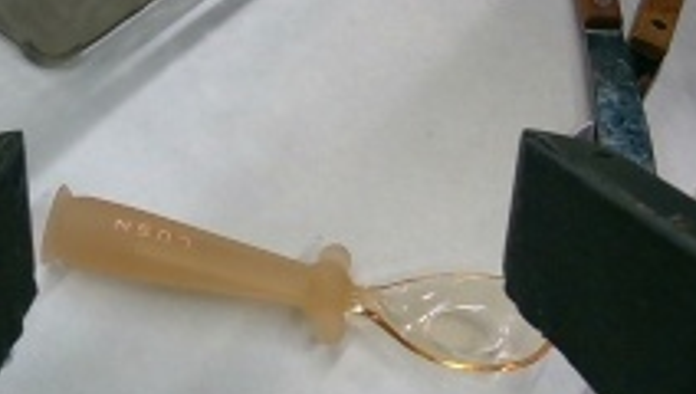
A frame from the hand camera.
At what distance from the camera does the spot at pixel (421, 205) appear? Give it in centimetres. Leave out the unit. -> 22.1
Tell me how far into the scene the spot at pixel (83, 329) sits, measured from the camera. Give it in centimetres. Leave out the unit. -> 17.1
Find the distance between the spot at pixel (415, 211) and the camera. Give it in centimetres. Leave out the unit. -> 21.9
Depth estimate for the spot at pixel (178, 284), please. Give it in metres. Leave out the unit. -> 0.177
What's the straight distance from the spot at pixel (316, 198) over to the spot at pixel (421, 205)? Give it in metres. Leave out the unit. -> 0.032
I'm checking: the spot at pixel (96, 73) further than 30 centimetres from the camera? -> No
